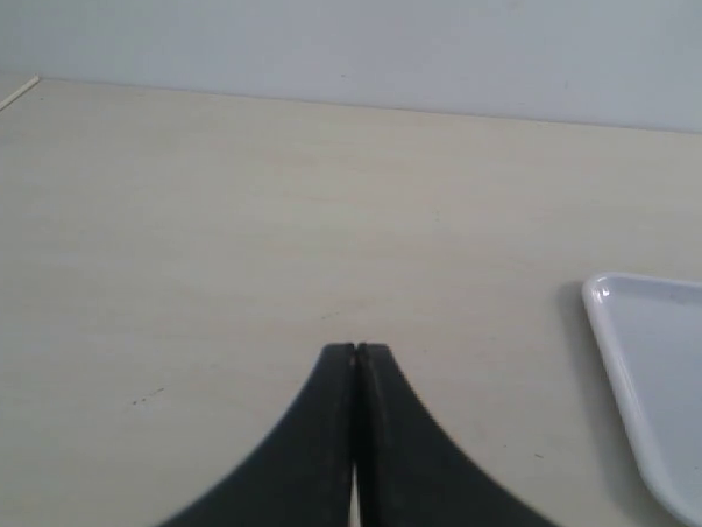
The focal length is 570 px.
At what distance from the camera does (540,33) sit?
59.1cm

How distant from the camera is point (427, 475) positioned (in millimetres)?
73

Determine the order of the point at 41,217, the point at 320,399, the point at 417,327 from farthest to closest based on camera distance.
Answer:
the point at 41,217 → the point at 417,327 → the point at 320,399

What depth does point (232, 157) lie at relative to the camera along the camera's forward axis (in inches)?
20.97

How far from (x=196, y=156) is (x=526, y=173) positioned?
31.4 cm

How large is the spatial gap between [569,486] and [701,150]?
0.482 meters

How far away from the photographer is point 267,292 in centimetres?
39.1

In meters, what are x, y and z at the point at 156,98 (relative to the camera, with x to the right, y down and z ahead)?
(-0.212, -0.180, 0.623)

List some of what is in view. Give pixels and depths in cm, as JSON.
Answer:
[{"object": "white tray", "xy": [602, 318], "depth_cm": 38.0}]

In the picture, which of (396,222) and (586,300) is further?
(396,222)

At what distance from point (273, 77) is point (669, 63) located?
0.429 meters

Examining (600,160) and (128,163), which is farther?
(600,160)

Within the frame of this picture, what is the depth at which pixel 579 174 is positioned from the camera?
0.555 m

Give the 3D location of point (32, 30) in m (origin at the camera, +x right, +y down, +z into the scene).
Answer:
(-0.343, -0.250, 0.614)

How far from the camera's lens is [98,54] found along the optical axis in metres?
0.627

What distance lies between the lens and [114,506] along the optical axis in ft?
0.893

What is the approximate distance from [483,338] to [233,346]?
15.7cm

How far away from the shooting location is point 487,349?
36.3 cm
